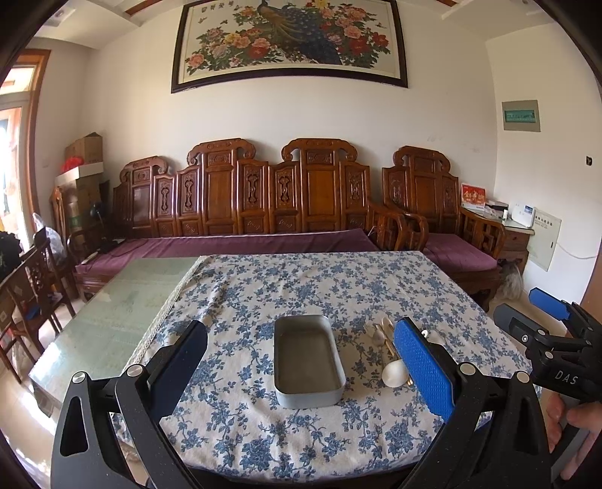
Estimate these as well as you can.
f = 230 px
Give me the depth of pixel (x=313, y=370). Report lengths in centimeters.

43.1 centimeters.

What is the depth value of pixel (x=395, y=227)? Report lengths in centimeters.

117.3 centimeters.

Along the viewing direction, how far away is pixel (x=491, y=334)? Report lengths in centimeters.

45.2 centimeters.

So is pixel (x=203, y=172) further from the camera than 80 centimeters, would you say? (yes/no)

Yes.

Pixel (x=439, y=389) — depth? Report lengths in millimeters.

65 millimeters.

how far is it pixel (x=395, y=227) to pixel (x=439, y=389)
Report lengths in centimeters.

121.6 centimeters.

